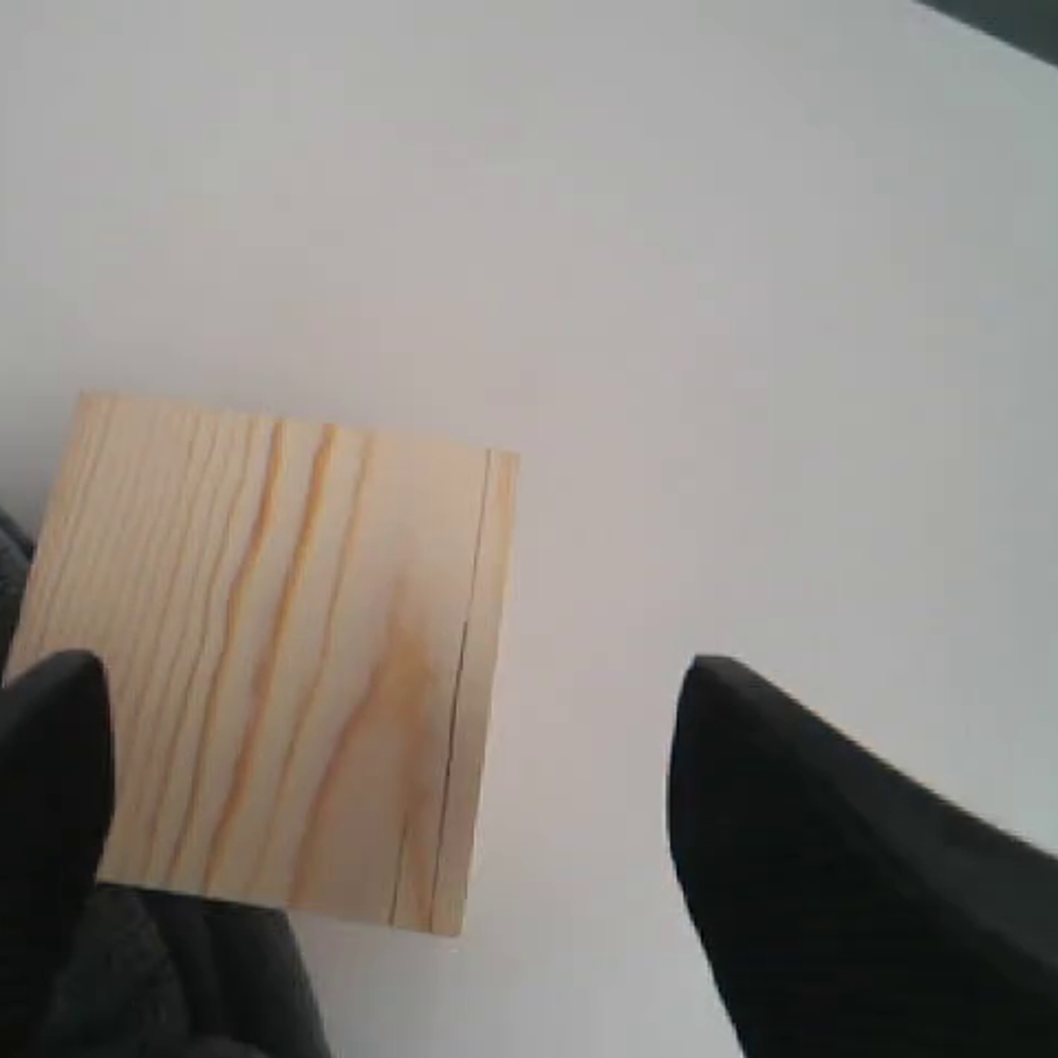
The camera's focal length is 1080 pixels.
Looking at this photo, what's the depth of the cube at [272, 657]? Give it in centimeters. Somewhere near 16.5 centimeters.
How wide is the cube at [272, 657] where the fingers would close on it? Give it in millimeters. Around 73 millimeters across.
